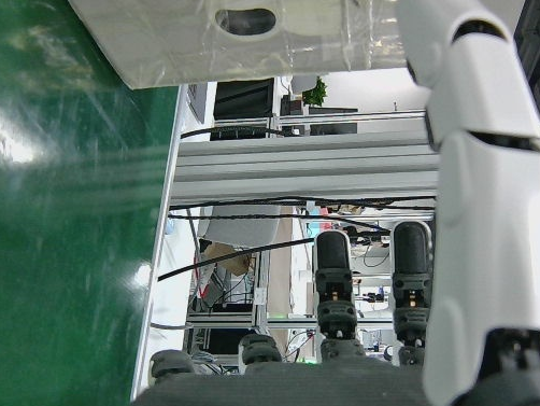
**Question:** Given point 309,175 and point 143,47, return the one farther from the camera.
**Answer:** point 309,175

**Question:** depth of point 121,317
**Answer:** around 260 mm

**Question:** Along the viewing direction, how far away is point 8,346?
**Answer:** around 166 mm

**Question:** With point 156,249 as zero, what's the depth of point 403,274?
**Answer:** around -104 mm

